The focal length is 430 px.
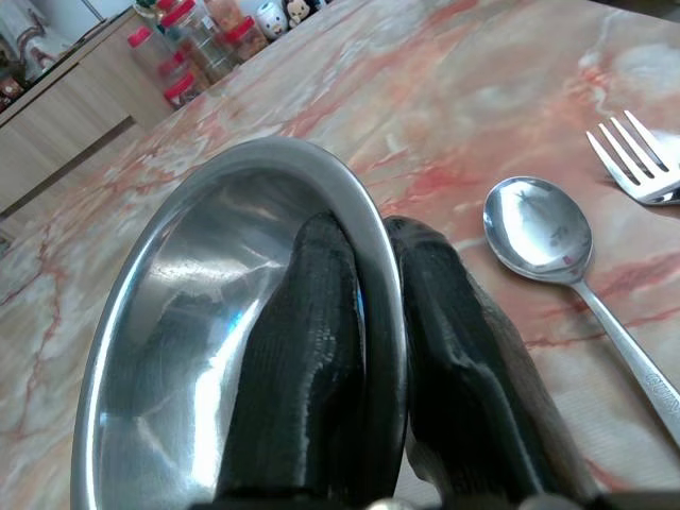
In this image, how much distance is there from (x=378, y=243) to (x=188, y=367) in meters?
0.101

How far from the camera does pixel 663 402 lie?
132 mm

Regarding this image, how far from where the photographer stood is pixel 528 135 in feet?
0.809

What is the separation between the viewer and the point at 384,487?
2.48 inches

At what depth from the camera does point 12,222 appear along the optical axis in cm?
122.6

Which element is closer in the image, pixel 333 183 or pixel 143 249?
pixel 333 183

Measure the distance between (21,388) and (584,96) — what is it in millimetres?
499

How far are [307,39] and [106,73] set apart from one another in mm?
683

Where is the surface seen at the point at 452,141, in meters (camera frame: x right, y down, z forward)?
(0.075, -0.071, 0.282)

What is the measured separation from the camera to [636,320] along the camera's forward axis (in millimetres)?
153

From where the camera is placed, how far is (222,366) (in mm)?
151

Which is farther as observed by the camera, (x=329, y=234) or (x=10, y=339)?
(x=10, y=339)

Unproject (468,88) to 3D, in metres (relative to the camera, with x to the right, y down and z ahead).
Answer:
(0.095, -0.118, 0.314)

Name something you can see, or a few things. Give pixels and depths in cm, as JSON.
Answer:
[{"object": "steel bowl", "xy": [228, 319], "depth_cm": 15.2}]

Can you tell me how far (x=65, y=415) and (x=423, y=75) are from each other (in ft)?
1.284

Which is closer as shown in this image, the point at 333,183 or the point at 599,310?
the point at 333,183

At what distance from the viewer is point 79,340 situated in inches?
15.27

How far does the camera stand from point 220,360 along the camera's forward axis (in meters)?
0.151
